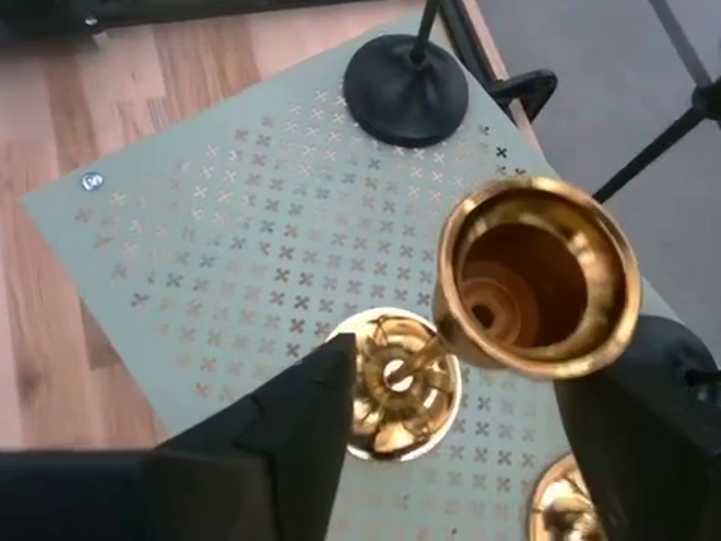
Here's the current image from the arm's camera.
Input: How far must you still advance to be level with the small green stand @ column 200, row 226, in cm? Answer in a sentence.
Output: Ignoring sideways offset, the small green stand @ column 200, row 226 is ahead of the fingertips along the tool axis by 12.5 centimeters.
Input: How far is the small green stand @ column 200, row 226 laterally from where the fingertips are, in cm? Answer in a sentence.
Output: The left/right displacement of the small green stand @ column 200, row 226 relative to the tool tip is 10.9 centimeters left.
